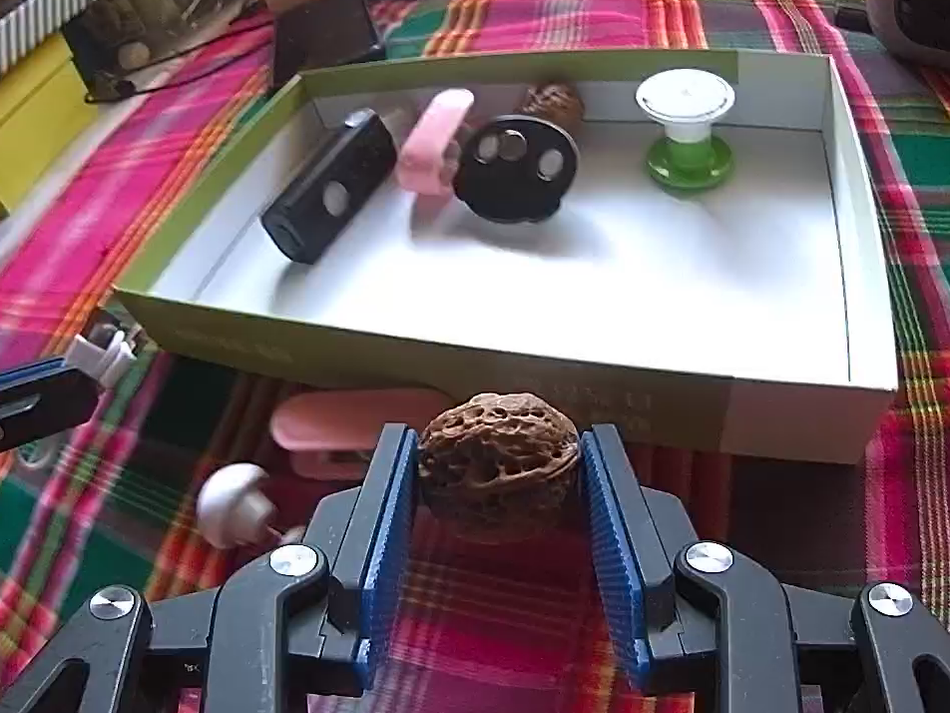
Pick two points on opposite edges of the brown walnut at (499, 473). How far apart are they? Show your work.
True span: about 2.7 cm
Edge pixels: (497, 393), (501, 535)
Span in pixels = sqrt((501 - 497)^2 + (535 - 393)^2) = 142 px
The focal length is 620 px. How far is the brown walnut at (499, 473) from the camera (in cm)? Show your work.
Depth = focal length * true span / span in pixels = 620 * 2.7 / 142 = 11.8 cm
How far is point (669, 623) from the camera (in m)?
0.070
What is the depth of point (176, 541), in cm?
16.1
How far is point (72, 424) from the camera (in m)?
0.152
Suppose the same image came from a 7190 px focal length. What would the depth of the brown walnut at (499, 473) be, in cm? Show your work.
Depth = focal length * true span / span in pixels = 7190 * 2.7 / 142 = 136.7 cm
